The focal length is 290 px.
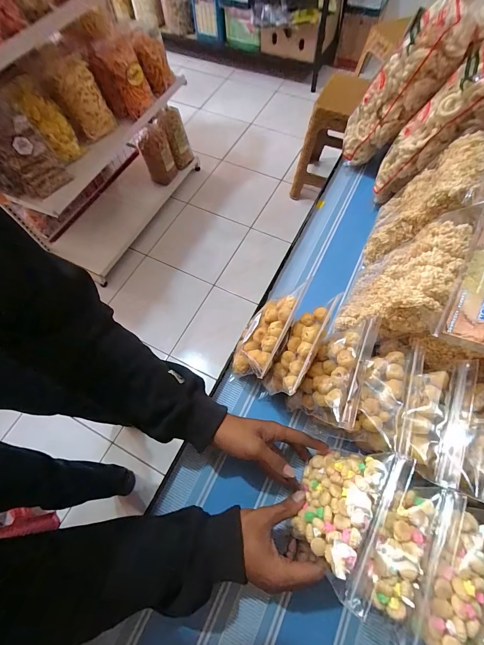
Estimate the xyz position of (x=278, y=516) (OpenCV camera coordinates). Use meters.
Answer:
(0.044, 0.233, 0.348)

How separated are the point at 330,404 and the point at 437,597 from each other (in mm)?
210

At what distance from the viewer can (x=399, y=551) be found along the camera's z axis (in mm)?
302

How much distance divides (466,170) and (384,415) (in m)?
0.35

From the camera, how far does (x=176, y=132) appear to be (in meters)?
1.53

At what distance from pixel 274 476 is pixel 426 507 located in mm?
187

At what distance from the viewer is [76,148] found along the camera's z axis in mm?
1093

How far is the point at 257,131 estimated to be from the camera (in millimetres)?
2130

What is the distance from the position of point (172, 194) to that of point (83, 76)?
83.8 centimetres

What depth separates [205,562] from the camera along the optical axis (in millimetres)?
349

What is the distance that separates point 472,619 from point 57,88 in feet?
5.33

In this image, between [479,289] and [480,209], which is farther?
[480,209]

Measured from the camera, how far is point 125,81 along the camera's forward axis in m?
1.13

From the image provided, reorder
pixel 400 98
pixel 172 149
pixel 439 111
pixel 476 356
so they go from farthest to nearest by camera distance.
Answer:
pixel 172 149
pixel 400 98
pixel 439 111
pixel 476 356

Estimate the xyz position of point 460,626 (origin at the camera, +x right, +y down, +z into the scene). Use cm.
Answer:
(21.1, 29.5, 28.1)

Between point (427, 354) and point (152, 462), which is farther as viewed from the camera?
point (152, 462)

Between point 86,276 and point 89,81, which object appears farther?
point 89,81

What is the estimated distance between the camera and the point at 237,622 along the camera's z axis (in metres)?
0.36

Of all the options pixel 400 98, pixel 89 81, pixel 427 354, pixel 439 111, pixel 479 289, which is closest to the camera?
pixel 479 289

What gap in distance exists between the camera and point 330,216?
0.62 meters

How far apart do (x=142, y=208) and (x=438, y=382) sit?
6.393 ft

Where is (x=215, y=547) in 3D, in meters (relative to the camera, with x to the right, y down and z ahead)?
(-0.032, 0.275, 0.355)

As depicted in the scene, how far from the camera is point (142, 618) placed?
1.192 feet
